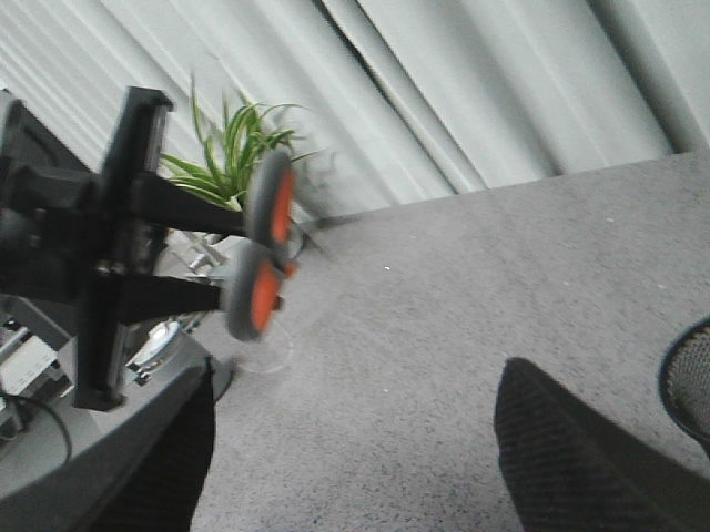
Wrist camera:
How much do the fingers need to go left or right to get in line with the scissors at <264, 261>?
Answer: Estimate: 41 mm to the left.
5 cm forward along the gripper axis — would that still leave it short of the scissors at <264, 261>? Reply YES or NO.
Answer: YES
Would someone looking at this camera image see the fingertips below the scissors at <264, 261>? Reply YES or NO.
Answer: YES.
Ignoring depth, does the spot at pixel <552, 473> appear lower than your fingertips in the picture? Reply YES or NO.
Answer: YES.
